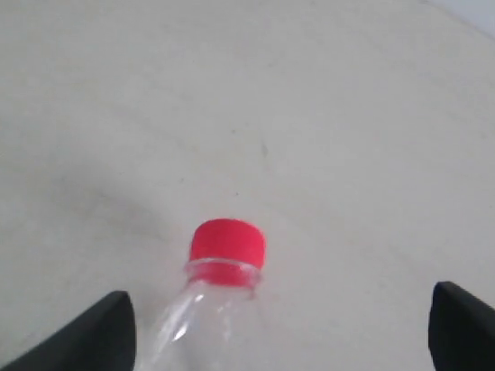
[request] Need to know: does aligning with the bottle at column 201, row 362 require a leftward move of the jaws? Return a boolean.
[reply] true
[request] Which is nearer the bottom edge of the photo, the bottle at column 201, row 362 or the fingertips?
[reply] the bottle at column 201, row 362
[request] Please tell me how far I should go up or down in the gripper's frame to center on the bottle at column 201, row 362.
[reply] down: 6.8 centimetres
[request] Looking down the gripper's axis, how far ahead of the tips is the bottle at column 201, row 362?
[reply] 6.1 centimetres
